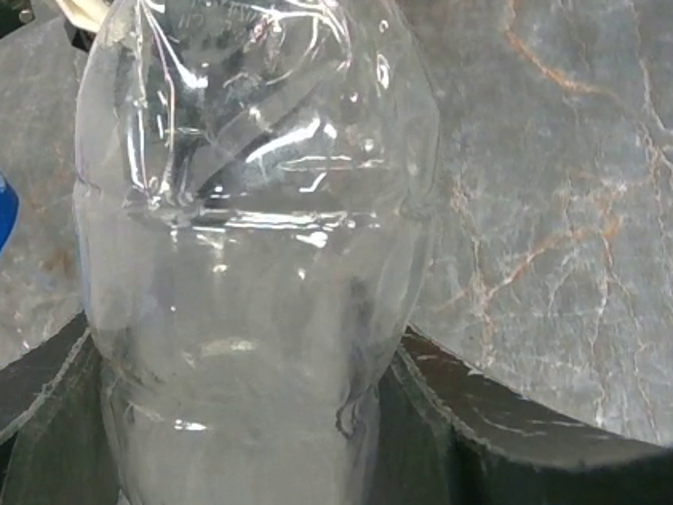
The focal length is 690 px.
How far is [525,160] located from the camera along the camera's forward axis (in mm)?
413

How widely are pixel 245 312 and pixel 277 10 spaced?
0.038 m

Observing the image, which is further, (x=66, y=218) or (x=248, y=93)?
(x=66, y=218)

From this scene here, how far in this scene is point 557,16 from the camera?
0.471 meters

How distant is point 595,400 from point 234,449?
0.282 m

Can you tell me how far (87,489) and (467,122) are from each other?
378mm

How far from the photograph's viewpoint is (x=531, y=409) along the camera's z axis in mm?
88

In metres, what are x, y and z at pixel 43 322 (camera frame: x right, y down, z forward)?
(-0.178, 0.042, 0.404)

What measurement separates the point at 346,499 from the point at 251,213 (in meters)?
0.042

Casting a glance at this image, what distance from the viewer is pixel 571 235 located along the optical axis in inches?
15.09

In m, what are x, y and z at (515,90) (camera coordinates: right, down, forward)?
(0.110, -0.102, 0.443)

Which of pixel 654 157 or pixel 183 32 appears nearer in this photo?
pixel 183 32

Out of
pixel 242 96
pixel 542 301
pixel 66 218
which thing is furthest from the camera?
pixel 66 218

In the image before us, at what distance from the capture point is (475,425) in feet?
0.260

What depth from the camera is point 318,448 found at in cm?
9.2

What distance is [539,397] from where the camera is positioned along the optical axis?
341 millimetres

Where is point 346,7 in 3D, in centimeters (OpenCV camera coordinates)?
(0.1, -3.2, 8.9)

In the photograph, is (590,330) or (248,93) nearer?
(248,93)

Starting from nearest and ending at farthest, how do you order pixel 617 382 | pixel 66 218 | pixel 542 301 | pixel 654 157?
pixel 617 382
pixel 542 301
pixel 654 157
pixel 66 218

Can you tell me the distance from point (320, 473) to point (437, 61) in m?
0.411

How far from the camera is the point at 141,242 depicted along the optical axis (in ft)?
0.273

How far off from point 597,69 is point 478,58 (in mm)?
71

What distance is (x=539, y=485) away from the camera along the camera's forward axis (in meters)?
0.052
